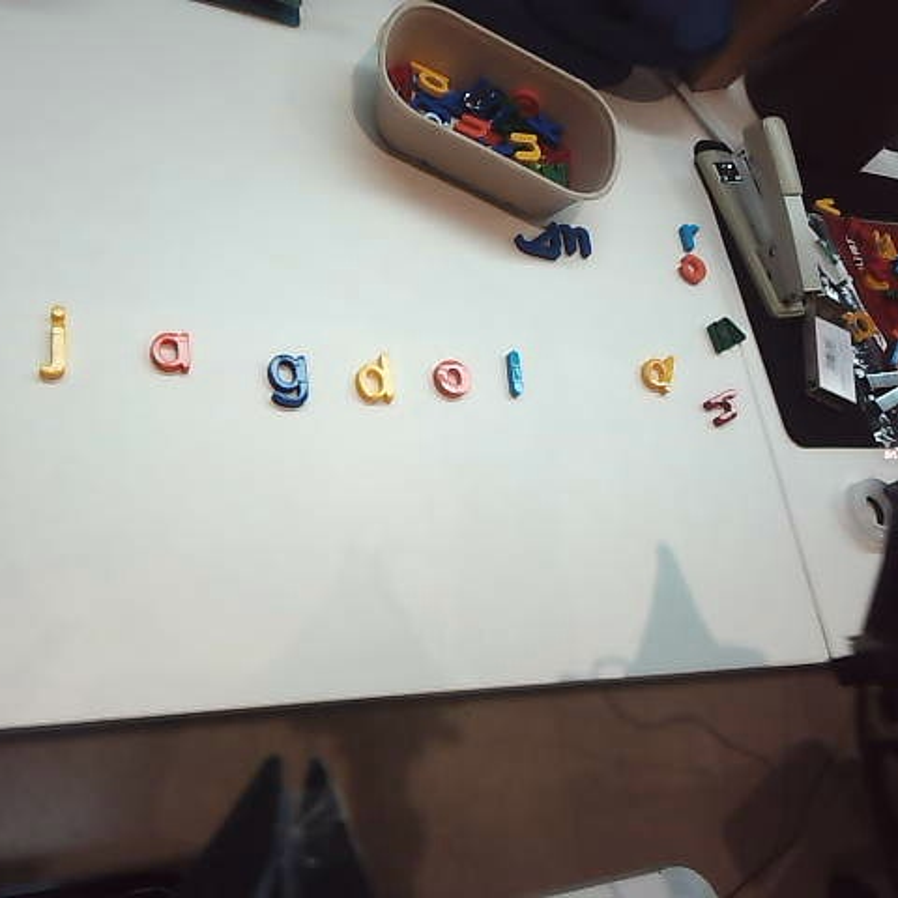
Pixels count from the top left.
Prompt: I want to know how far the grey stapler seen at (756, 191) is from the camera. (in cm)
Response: 69.7 centimetres from the camera.

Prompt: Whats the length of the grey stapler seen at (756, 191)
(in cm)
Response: Estimated 14.5 centimetres.

